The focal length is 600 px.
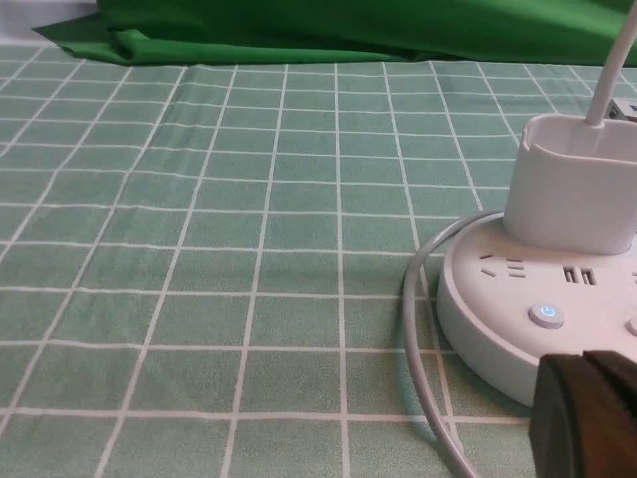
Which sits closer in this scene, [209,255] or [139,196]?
[209,255]

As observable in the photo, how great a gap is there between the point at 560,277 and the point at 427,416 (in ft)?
0.330

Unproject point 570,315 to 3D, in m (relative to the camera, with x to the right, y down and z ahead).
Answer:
(0.118, 0.036, 0.275)

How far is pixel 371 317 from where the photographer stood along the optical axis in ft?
1.049

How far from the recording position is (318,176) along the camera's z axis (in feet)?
1.429

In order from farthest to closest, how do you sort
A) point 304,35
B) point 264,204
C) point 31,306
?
point 304,35
point 264,204
point 31,306

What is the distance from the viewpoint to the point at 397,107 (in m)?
0.529

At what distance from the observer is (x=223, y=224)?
388mm

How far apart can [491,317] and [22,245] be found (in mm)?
275

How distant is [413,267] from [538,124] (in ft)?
0.341

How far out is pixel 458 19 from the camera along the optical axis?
1.947ft

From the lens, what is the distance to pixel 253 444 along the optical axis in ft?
0.850

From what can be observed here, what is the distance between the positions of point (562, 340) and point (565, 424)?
0.188 metres

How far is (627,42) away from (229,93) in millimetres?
348

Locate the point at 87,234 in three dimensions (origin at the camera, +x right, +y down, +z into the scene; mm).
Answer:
(-142, -3, 380)

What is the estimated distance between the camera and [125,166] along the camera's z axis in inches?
17.50

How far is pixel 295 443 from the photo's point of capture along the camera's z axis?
0.259m

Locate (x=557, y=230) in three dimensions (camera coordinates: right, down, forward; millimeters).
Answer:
(124, -4, 304)

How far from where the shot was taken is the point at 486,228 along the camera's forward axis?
13.02 inches

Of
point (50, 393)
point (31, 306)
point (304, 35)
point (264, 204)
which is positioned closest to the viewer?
point (50, 393)

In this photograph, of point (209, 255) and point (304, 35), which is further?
point (304, 35)

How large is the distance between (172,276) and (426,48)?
39.6cm
